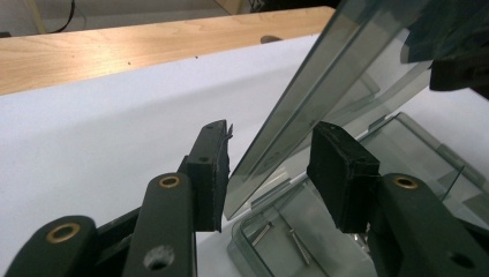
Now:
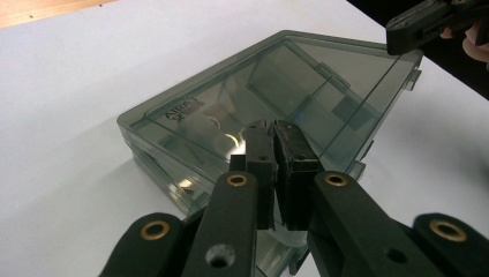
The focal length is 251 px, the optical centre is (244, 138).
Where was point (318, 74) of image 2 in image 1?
[442, 158]
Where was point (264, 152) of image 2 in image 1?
on the gripper
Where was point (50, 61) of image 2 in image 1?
[143, 114]
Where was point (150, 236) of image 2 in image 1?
on the gripper
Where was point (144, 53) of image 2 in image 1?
[237, 112]
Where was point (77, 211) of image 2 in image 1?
out of view
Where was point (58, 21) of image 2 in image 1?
[155, 71]
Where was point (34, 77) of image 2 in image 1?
[126, 131]
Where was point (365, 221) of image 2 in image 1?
on the gripper
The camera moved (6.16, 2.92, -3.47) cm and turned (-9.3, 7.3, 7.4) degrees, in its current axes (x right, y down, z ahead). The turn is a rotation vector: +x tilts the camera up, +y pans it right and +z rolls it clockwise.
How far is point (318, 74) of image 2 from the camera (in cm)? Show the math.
Same point in image 1: (442, 158)
Lens distortion: small
Corrected for the turn = (442, 158) rotated by (9.3, -7.3, -7.4) degrees = (394, 95)
Disparity in x = 394 - 318 = 76 px
Pixels from centre = 394 - 244 = 150 px
Depth = (focal length * move right - pixels from centre * move ahead) / disparity = (251 * 6.16 - 150 * (-3.47)) / 76 = (1546.16 - (-520.5)) / 76 = 2066.66 / 76 = 27.2 cm
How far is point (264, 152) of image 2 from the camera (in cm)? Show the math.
Same point in image 1: it moves with the camera, so can't triangulate
Estimated depth ~ 8.5 cm
